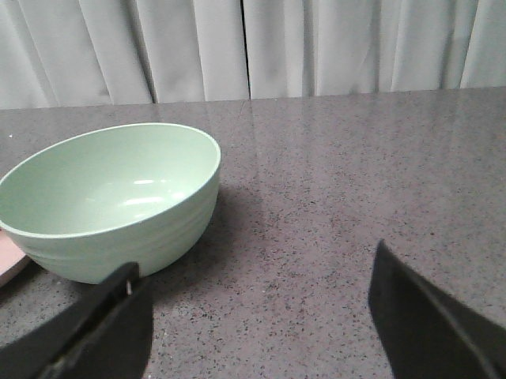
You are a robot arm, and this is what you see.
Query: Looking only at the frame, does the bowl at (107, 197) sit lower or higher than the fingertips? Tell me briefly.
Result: The bowl at (107, 197) is higher in the frame.
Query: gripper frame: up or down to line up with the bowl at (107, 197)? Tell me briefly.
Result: Go down.
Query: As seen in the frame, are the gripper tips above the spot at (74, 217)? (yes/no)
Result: No.
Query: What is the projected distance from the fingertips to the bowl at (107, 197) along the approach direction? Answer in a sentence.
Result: Measured along the approach axis, the fingertips are short of the bowl at (107, 197) by 30.6 cm.
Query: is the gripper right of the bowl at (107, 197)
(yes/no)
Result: Yes
